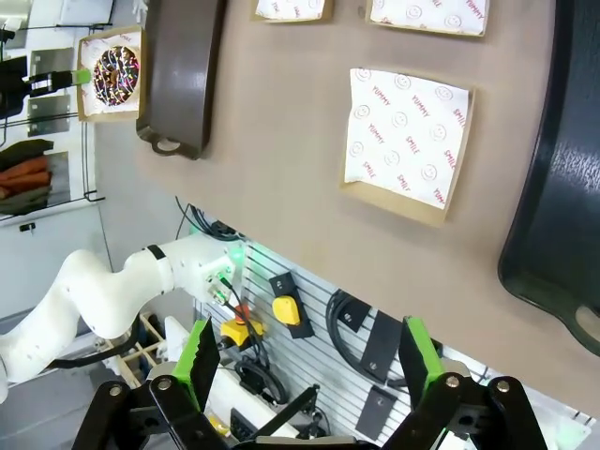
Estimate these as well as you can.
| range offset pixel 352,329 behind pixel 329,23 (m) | 0.27 |
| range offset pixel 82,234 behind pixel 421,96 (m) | 3.27 |
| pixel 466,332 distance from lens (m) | 0.35 |
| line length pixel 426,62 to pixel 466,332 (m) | 0.31 |
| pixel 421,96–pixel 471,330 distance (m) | 0.27 |
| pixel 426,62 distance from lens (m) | 0.31 |
